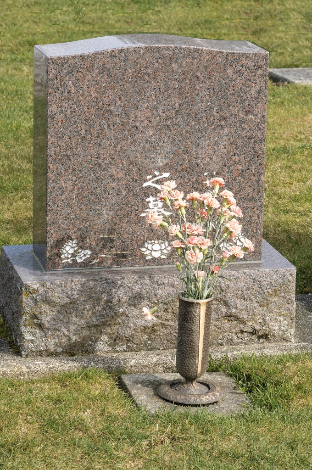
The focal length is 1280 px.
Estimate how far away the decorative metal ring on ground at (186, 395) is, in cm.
613.9
